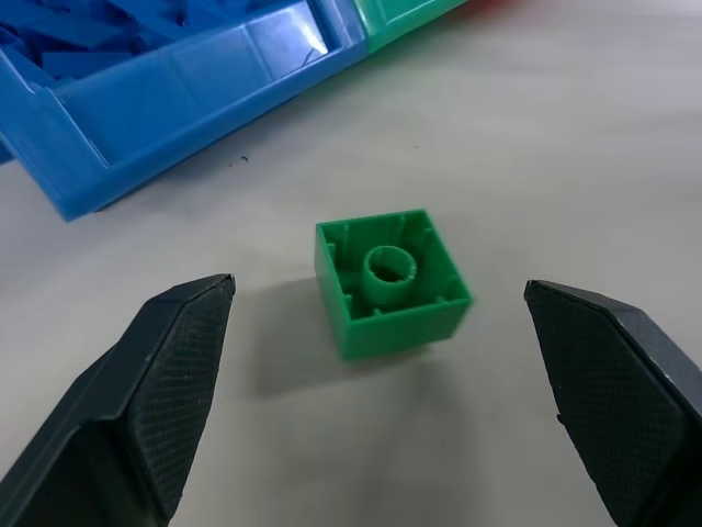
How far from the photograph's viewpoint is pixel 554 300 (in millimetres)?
90

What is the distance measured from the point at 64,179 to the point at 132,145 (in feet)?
0.058

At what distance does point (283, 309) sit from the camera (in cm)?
12.2

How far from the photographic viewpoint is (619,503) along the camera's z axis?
67 millimetres

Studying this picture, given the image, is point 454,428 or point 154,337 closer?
point 154,337

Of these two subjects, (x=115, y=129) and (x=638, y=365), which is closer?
(x=638, y=365)

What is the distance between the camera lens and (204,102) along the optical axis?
0.393ft

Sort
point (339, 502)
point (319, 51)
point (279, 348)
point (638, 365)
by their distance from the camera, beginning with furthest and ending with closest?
1. point (319, 51)
2. point (279, 348)
3. point (339, 502)
4. point (638, 365)

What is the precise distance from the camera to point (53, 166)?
0.096 m

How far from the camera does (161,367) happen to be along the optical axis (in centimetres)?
6.4

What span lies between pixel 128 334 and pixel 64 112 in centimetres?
6.2

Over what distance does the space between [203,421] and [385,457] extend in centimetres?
4.3

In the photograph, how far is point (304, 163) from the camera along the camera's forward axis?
0.161 metres

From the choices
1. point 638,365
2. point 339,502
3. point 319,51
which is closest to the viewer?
point 638,365

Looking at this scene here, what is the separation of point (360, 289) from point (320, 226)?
0.063ft

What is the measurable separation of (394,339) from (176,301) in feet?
0.168

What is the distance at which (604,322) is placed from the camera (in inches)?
2.85

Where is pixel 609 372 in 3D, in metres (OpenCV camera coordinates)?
(0.043, 0.018, 0.070)

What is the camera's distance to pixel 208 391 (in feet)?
0.276

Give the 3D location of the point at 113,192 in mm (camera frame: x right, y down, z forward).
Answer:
(-59, -18, 107)

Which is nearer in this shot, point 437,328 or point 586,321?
point 586,321

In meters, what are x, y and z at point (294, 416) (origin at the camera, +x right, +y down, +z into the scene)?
(-0.013, 0.037, 0.104)

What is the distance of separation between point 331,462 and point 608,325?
64 mm
